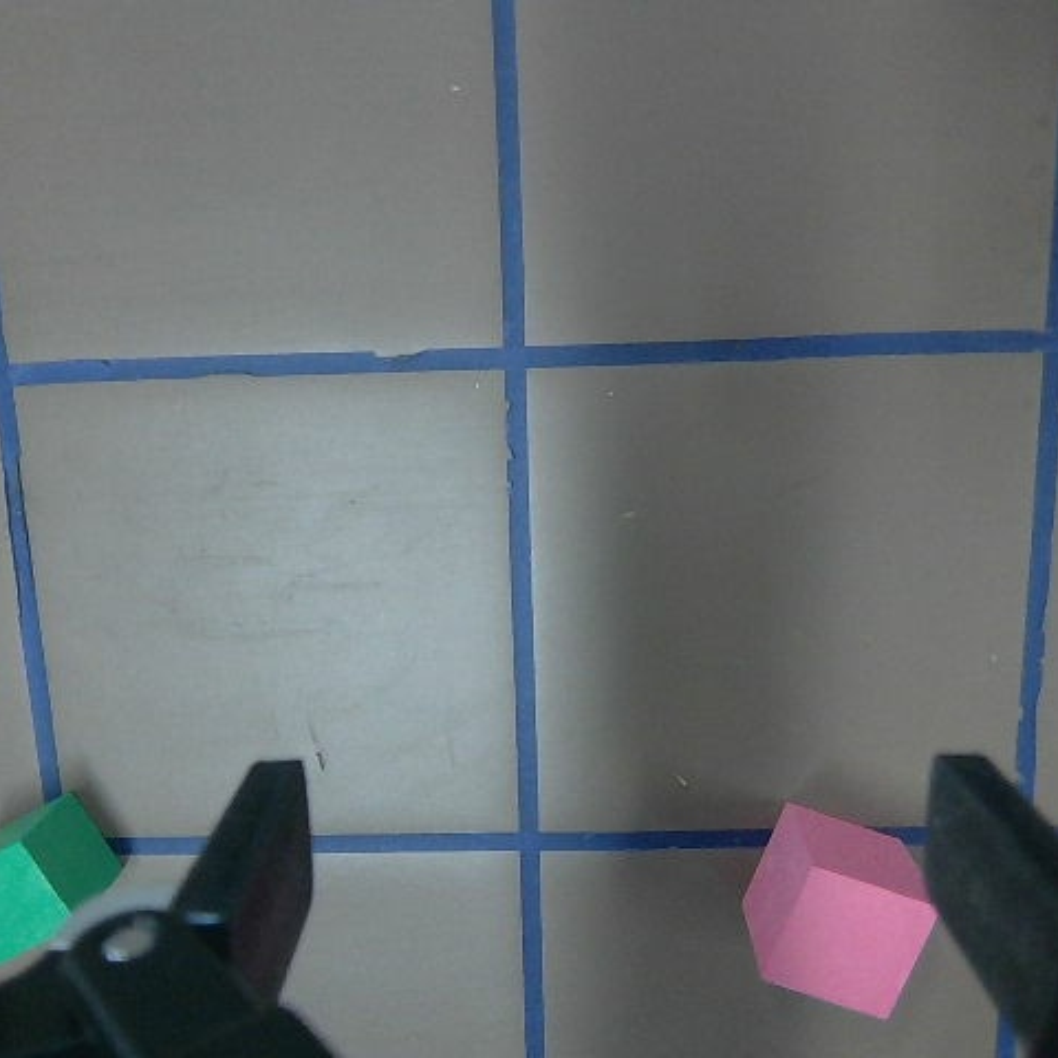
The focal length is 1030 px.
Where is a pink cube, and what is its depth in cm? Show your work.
Pixel: (834, 909)
Endpoints: (749, 882), (927, 942)
Apparent size = sqrt((927 - 749)^2 + (942 - 882)^2) = 188 px
Actual size: about 8.6 cm
Distance from the camera = focal length * actual size / apparent size = 1030 * 8.6 / 188 = 47.1 cm
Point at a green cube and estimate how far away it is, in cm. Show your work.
Pixel: (29, 876)
Endpoints: (0, 832), (65, 921)
Apparent size = sqrt((65 - 0)^2 + (921 - 832)^2) = 110 px
Actual size: about 5.1 cm
Distance from the camera = focal length * actual size / apparent size = 1030 * 5.1 / 110 = 47.8 cm
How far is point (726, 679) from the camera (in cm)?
49.1
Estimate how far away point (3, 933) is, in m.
0.473
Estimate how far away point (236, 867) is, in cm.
11.5
